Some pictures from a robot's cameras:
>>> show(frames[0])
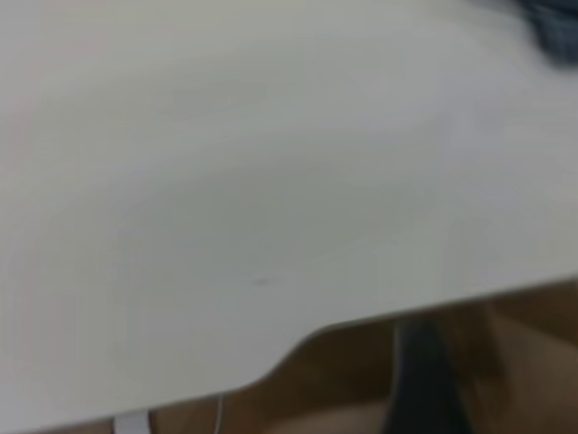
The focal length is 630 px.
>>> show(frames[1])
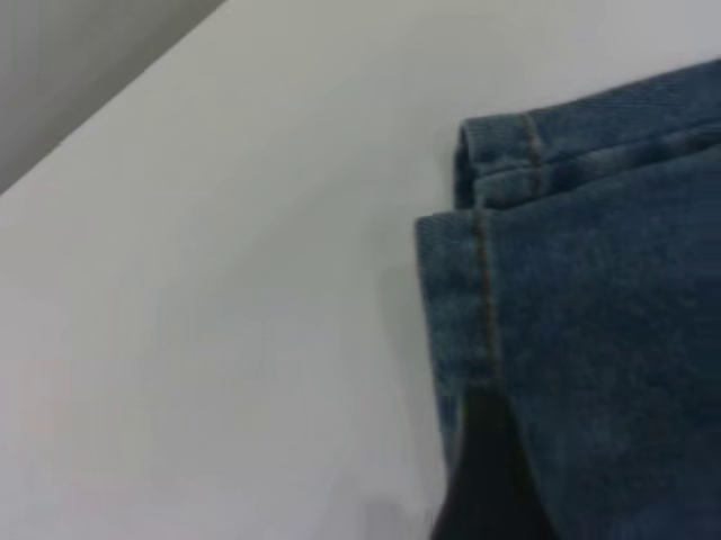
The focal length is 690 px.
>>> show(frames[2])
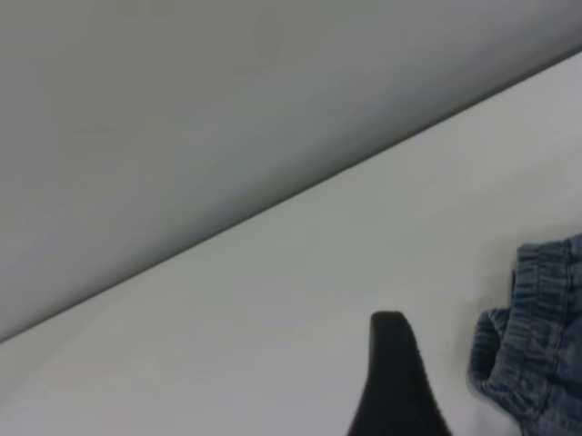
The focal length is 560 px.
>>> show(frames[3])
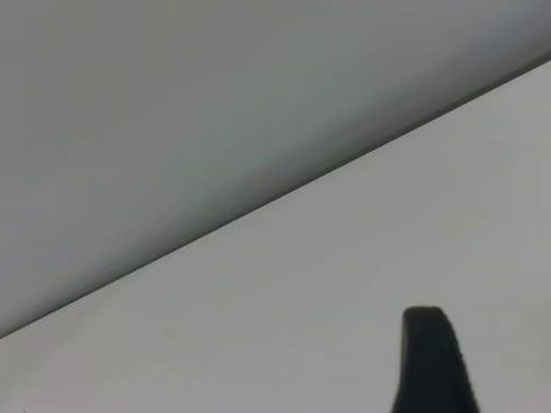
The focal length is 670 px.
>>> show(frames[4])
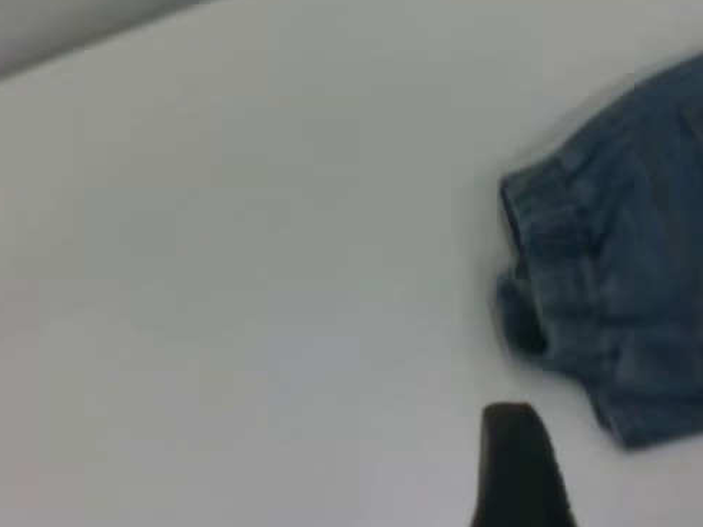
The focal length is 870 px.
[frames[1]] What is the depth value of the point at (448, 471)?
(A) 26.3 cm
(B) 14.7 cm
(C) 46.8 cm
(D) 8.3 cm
(B)

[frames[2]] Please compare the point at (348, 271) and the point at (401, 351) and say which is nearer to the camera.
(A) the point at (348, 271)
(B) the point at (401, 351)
(B)

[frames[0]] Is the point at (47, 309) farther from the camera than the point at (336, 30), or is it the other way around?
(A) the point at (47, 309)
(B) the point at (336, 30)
(B)

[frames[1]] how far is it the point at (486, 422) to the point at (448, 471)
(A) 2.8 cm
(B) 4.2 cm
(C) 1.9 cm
(B)

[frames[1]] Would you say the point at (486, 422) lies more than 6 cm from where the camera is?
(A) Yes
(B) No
(A)

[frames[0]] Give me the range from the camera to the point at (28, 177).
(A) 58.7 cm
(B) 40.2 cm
(B)

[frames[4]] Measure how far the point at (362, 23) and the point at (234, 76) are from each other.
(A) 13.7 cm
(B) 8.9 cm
(B)

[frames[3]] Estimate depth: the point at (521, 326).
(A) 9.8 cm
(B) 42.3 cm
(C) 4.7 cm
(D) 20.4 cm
(B)

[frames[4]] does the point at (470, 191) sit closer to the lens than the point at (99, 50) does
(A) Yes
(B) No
(A)

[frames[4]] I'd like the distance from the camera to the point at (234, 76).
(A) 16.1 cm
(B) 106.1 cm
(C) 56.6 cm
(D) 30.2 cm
(C)

